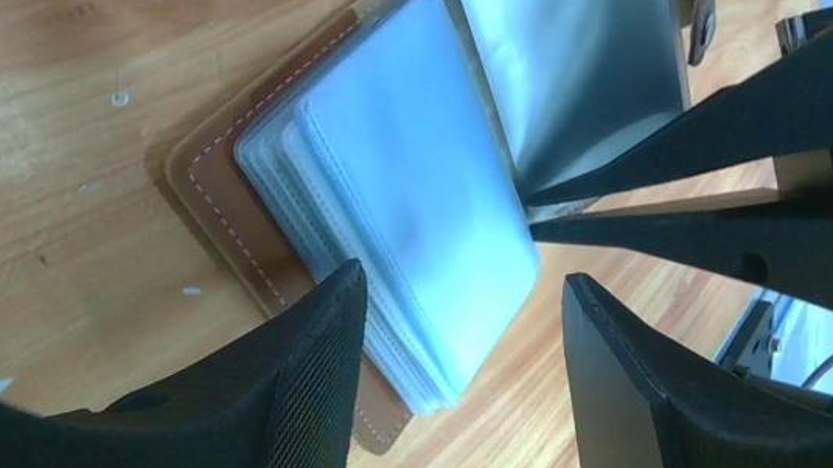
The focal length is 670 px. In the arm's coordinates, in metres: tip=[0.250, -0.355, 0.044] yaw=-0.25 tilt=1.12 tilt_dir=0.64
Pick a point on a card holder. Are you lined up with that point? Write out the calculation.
Card holder: pixel (216, 192)
Where the gripper would land, going straight down: (408, 271)
Offset right in the image: about -0.040 m
Offset up in the image: about 0.020 m
Image right, in the arm's axes = (cos(yaw), sin(yaw)) = (cos(-0.25), sin(-0.25)) = (0.969, -0.247)
Image up, in the arm's axes = (-sin(yaw), cos(yaw)) = (0.247, 0.969)
Move = offset right * image right + offset up * image up = -0.040 * (0.969, -0.247) + 0.020 * (0.247, 0.969) = (-0.034, 0.029) m
Target = tip + move = (0.250, -0.355) + (-0.034, 0.029) = (0.216, -0.326) m
Distance to move = sqrt((-0.034)^2 + 0.029^2) = 0.045 m
Lined up (within 0.02 m)? 0.045 >= 0.02, so no
